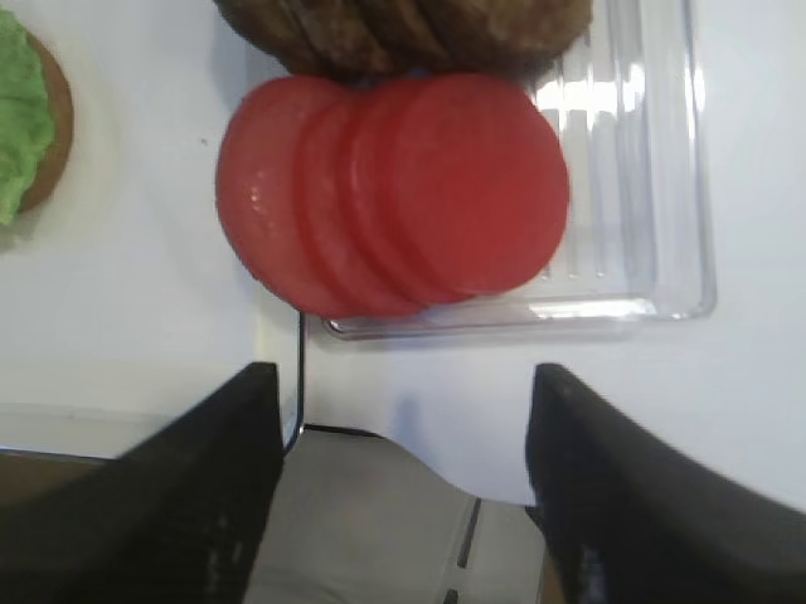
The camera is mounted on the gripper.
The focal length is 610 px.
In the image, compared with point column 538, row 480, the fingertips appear higher.
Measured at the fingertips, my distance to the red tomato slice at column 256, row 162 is 0.104 metres.
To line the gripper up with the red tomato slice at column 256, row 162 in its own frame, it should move 0.045 metres to the left and 0.033 metres up.
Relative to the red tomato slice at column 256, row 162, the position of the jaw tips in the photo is lower.
